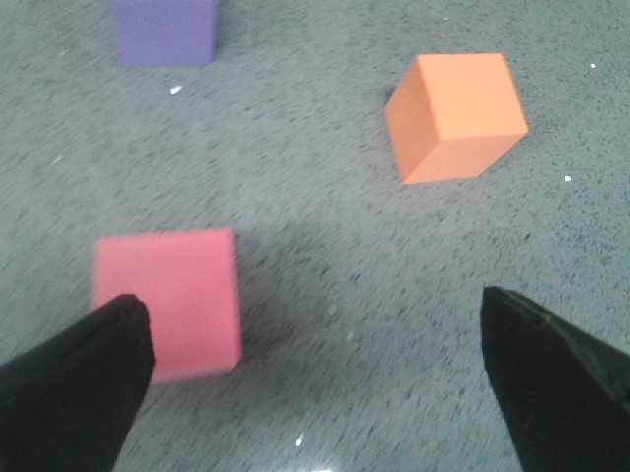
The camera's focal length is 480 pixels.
From the viewpoint of this photo, the purple cube at pixel 164,29 is 11.5 inches away.
The depth gap between the red cube at pixel 168,301 and the farther spot at 39,30 is 4.0 inches.
Comparing the spot at 225,254 and the orange cube at pixel 455,116, the more distant object is the orange cube at pixel 455,116.
The distance from the camera to the spot at 350,258 is 11.9 inches.
Along the camera's viewing axis, the spot at 217,192 is 11.8 inches out.
The photo places the spot at 412,70 at a depth of 11.7 inches.
The spot at 217,192 lies at a distance from the orange cube at pixel 455,116 of about 5.9 inches.
